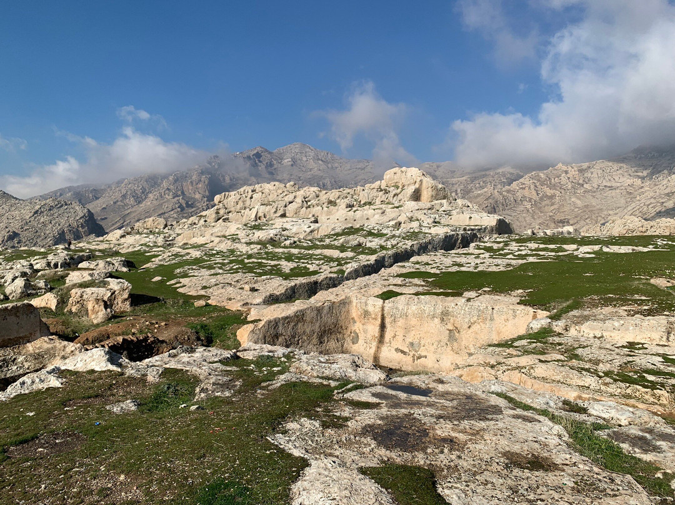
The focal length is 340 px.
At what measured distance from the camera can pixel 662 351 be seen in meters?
17.0

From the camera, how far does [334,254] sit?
59969 millimetres

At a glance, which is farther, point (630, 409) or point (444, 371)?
point (444, 371)

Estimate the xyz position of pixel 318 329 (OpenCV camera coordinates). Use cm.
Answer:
(-165, 669, 2975)

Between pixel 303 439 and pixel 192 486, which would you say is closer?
pixel 192 486

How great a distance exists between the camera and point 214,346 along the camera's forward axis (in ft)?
82.9

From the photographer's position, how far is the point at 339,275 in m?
43.8

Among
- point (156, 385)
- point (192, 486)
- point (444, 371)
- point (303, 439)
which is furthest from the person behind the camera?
point (444, 371)

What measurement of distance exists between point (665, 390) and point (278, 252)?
185 ft

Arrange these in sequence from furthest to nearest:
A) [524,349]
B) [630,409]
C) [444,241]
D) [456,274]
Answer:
[444,241], [456,274], [524,349], [630,409]

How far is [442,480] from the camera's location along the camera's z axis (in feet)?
26.3

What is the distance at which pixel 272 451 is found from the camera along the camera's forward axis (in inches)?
350

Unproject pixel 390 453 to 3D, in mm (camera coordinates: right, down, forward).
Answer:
(1415, 5382, 9188)

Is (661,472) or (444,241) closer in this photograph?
(661,472)

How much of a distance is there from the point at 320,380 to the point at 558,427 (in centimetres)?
915

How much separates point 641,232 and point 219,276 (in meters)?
85.5

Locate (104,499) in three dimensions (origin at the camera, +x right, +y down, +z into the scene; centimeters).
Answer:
(-476, 505, 701)

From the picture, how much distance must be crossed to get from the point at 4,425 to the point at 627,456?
18146mm

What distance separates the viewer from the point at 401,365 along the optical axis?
1161 inches

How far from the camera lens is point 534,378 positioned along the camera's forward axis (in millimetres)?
15953

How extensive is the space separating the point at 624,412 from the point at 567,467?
4.99 m

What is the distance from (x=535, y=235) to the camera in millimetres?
79250

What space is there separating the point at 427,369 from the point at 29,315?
2750cm
